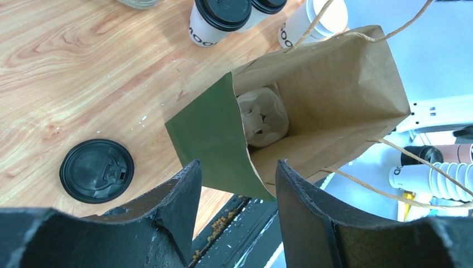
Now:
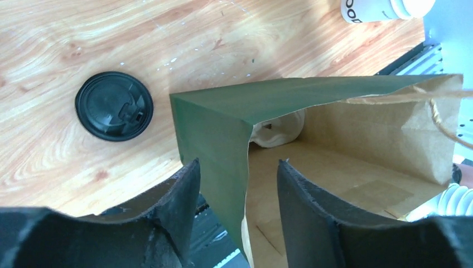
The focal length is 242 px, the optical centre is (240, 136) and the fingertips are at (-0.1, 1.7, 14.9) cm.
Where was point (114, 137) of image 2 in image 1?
[102, 199]
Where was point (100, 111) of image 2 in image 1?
[85, 178]
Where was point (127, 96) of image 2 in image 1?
[108, 158]
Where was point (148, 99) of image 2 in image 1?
[128, 157]
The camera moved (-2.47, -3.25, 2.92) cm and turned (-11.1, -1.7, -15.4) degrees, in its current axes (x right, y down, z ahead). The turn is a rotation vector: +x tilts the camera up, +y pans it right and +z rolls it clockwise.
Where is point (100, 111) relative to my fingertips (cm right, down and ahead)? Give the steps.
In image 1: (85, 178)
Lens distortion: small
Without the rotation = (85, 178) rotated by (11.1, 1.7, 15.4) degrees = (95, 90)
Parallax in y = 90 - 111 = -21 px
Pixels from centre = 90 - 136 = -46 px
Depth = (focal length × move down - pixels from centre × move ahead) / parallax = (242 × (-3.25) - (-46) × 2.92) / (-21) = (-786.5 - (-134.32)) / (-21) = -652.18 / (-21) = 31.1 cm
Right of the camera ≈ -18.2 cm
Down from the camera ≈ -3.1 cm
Offset = (right, down, depth) - fingertips = (-18.2, -3.1, 31.1) - (-0.1, 1.7, 14.9) = (-18.1, -4.8, 16.2) cm
Between the fingers? no
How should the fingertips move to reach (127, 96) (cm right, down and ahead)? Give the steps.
In image 1: (108, 158)
Lens distortion: small
Without the rotation = (108, 158) rotated by (11.1, 1.7, 15.4) degrees = (120, 77)
Parallax in y = 77 - 96 = -19 px
Pixels from centre = 77 - 136 = -59 px
Depth = (focal length × move down - pixels from centre × move ahead) / parallax = (242 × (-3.25) - (-59) × 2.92) / (-19) = (-786.5 - (-172.28)) / (-19) = -614.22 / (-19) = 32.3 cm
Right of the camera ≈ -15.3 cm
Down from the camera ≈ -5.4 cm
Offset = (right, down, depth) - fingertips = (-15.3, -5.4, 32.3) - (-0.1, 1.7, 14.9) = (-15.2, -7.1, 17.4) cm
Between the fingers? no
